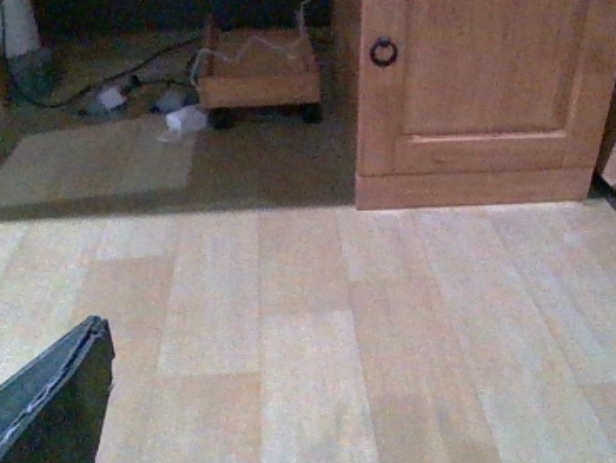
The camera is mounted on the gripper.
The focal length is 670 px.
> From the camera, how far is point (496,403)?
77.9 cm, roughly.
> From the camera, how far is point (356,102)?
106.8 cm, roughly.
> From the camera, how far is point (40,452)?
8.1 cm, roughly.
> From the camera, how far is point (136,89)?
159.1 cm, roughly.
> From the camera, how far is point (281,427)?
76.2 cm, roughly.
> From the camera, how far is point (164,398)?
80.1 cm, roughly.
